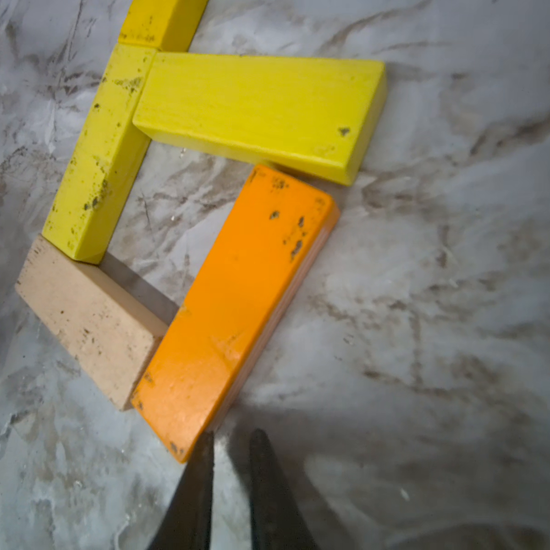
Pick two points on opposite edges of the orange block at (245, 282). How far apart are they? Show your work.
Real span ≈ 8.5 cm
Opposite edges: (159, 437), (302, 182)
Apparent span = √((302 - 159)² + (437 - 182)²) = 292 px
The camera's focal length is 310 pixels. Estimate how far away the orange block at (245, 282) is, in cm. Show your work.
Depth = focal length · real span / apparent span = 310 · 8.5 / 292 = 9.0 cm
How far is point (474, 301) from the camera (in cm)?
7.8
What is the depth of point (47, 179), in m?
0.175
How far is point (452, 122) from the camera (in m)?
0.085
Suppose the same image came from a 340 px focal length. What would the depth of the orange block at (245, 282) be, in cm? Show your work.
Depth = focal length · real span / apparent span = 340 · 8.5 / 292 = 9.9 cm
